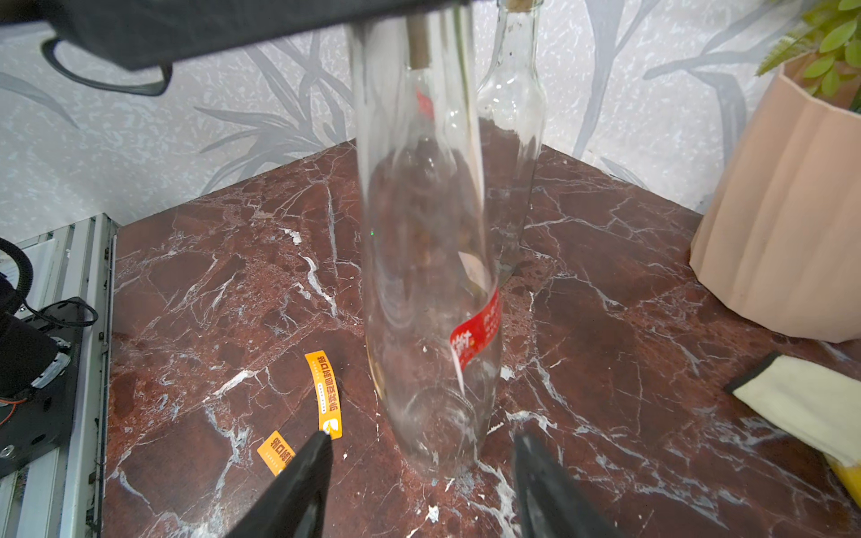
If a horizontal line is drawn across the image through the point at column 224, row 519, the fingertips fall above it.
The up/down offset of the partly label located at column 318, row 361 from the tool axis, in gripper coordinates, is 11 centimetres down.
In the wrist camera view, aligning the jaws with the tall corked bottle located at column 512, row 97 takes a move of 7 centimetres to the right and 9 centimetres up.
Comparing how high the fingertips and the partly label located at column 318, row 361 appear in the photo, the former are lower.
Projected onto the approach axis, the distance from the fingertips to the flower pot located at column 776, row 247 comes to 18 centimetres.
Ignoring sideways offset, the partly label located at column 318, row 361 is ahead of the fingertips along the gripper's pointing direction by 16 centimetres.
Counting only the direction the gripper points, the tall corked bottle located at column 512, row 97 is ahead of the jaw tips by 19 centimetres.
